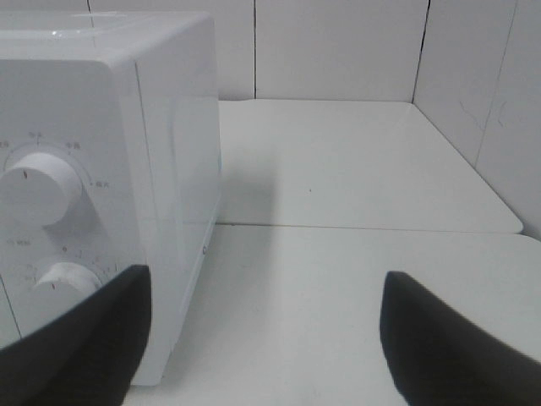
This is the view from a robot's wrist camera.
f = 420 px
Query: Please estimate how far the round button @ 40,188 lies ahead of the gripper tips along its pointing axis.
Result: Still 3.7 inches.
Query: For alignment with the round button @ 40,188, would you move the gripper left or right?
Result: From what I can see, left.
